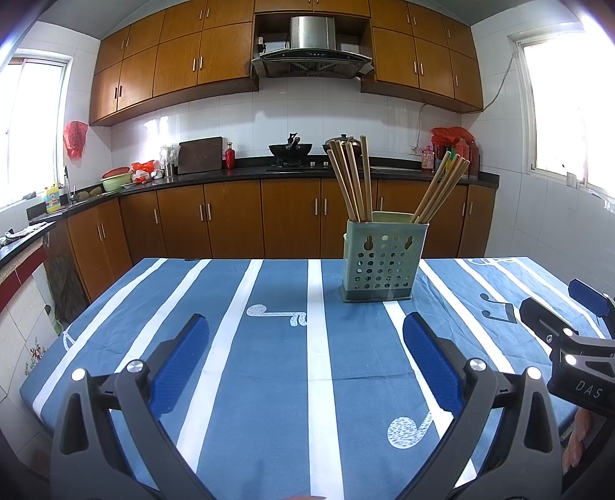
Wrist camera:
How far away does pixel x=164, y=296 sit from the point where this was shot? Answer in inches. 15.7
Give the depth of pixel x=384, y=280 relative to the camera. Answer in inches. 15.2
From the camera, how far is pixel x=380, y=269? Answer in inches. 14.9
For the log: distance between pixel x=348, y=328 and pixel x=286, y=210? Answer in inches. 49.4
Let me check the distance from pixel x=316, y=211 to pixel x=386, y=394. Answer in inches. 54.3
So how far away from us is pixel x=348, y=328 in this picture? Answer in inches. 13.3
